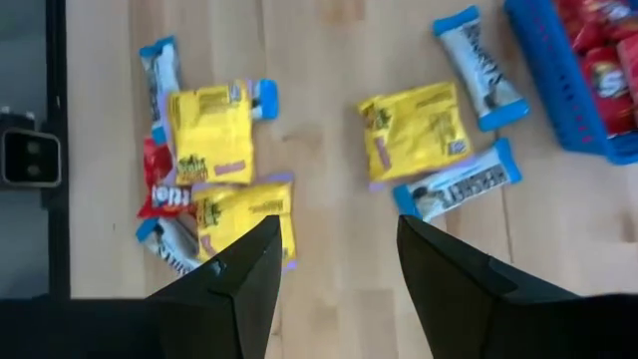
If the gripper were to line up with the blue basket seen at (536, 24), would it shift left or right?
Easy: right.
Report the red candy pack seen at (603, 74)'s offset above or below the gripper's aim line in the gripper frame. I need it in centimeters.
It's 4.5 cm up in the gripper's frame.
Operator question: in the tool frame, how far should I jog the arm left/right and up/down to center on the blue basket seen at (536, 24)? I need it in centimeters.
Shift 13.2 cm right and 7.5 cm up.
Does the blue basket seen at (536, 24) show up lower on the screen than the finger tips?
Nope.
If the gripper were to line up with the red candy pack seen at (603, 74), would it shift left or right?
Easy: right.
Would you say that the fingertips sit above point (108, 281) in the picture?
Yep.
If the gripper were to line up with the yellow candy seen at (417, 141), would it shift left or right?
Easy: right.
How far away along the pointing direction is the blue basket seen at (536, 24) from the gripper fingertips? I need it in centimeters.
About 13.5 cm.
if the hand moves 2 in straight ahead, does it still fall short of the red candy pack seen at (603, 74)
yep
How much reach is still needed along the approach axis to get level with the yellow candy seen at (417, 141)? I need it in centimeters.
Still 13.1 cm.
